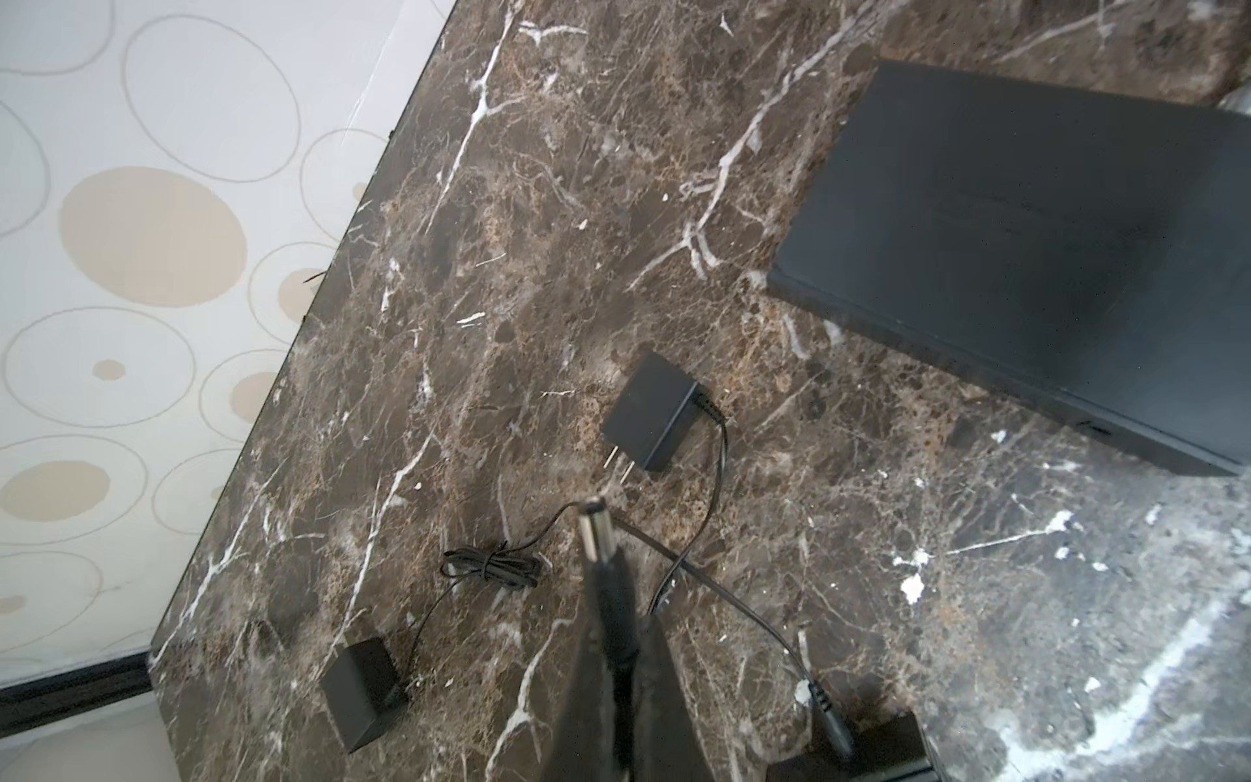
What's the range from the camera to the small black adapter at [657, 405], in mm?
I'd estimate 217 millimetres.
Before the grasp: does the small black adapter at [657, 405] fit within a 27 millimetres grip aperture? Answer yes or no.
no
